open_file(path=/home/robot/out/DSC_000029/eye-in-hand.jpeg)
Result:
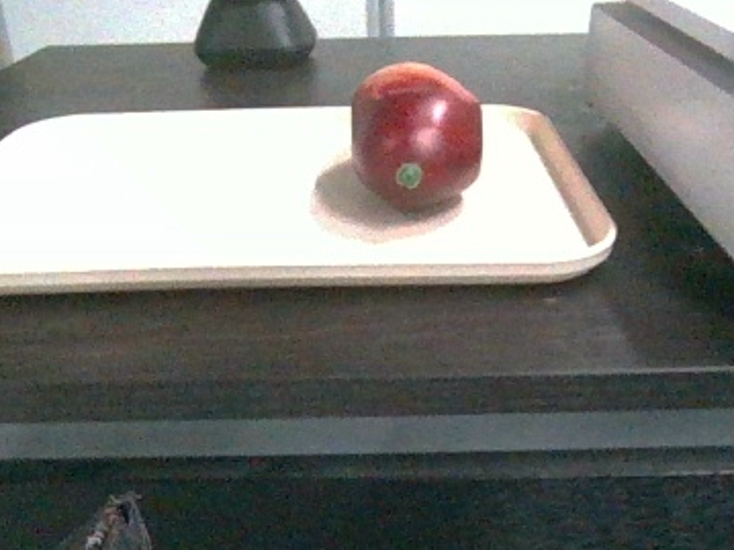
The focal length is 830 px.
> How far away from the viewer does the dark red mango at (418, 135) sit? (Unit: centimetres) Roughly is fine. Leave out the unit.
36
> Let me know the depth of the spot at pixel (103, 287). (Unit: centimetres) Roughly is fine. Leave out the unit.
33
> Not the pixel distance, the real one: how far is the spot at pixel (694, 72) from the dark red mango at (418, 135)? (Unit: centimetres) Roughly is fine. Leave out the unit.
11
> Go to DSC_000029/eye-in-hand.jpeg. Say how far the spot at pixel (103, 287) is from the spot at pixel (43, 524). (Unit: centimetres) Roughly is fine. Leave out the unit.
9
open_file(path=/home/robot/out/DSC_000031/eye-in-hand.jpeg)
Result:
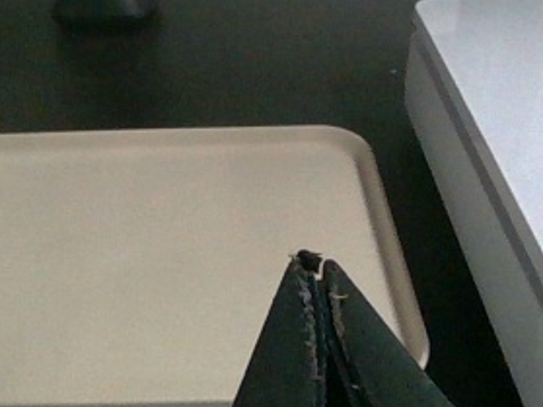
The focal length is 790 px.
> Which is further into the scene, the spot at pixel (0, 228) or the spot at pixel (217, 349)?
spot at pixel (0, 228)
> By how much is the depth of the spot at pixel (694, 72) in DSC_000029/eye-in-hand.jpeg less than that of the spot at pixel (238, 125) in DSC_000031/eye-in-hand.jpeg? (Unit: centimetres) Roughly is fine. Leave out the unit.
23
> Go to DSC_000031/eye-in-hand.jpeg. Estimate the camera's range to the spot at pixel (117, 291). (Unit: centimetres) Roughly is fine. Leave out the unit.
42
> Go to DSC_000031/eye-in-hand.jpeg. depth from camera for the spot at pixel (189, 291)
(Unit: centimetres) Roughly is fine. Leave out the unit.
42
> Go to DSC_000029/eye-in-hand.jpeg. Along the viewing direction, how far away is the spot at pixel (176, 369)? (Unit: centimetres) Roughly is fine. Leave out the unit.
28
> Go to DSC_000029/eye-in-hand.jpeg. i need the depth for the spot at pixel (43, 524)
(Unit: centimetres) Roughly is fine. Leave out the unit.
28
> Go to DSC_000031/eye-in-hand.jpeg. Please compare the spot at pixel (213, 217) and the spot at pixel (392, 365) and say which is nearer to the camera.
spot at pixel (392, 365)
